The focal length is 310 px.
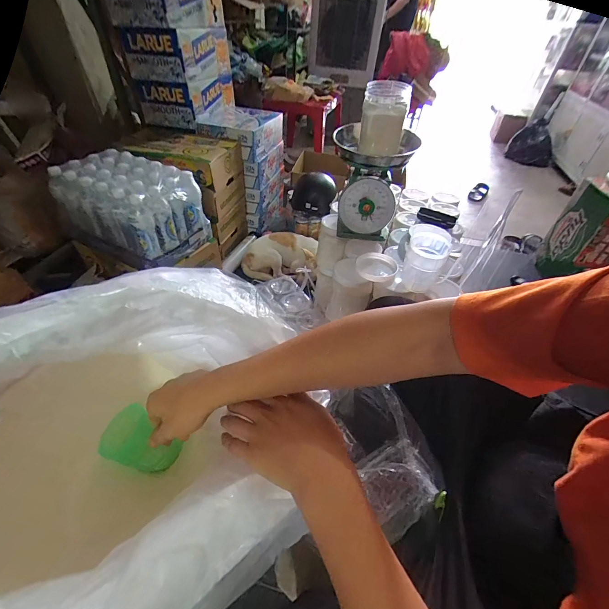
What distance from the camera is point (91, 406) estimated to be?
463 mm

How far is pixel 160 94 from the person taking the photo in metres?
1.184

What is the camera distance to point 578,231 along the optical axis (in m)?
1.297

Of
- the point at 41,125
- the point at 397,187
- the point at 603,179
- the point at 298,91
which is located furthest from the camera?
the point at 298,91

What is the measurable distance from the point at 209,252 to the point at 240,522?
0.961 m

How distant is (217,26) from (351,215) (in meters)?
1.061

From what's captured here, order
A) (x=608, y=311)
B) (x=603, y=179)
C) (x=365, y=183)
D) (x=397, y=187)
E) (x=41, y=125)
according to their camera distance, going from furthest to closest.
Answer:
(x=603, y=179)
(x=41, y=125)
(x=397, y=187)
(x=365, y=183)
(x=608, y=311)

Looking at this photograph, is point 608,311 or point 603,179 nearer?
point 608,311

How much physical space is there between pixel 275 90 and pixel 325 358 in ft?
7.467

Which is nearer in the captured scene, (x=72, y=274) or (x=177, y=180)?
(x=177, y=180)

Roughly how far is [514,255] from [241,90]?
2.099m

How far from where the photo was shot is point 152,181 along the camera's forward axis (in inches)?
36.02

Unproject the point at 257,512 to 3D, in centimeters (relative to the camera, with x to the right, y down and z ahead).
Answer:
(-4.3, 19.1, 28.3)

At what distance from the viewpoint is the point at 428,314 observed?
0.954 ft

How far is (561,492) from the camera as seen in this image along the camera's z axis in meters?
0.287

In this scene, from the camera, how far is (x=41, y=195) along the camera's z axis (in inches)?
40.57

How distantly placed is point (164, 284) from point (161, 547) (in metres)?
0.226

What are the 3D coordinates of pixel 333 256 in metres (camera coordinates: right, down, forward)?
(0.083, -0.138, 0.881)

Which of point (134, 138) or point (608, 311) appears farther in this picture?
point (134, 138)

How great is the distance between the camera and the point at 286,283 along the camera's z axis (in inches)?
42.87

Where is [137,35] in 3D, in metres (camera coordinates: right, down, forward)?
(-0.577, -0.935, 1.070)

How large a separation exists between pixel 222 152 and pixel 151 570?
117.0 centimetres

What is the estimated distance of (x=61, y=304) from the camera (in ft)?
0.941
